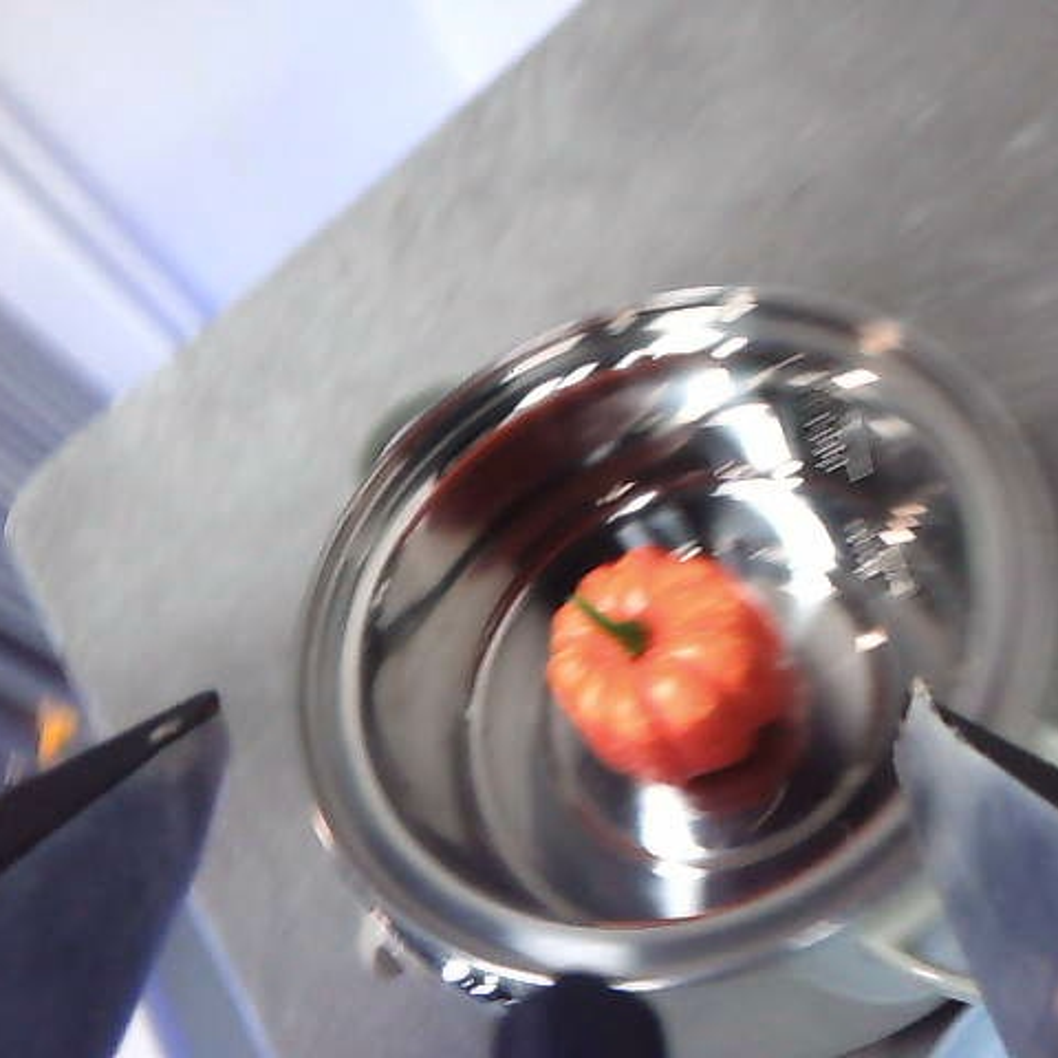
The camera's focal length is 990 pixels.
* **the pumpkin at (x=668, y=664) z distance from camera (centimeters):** 31
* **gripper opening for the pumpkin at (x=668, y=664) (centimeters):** 8
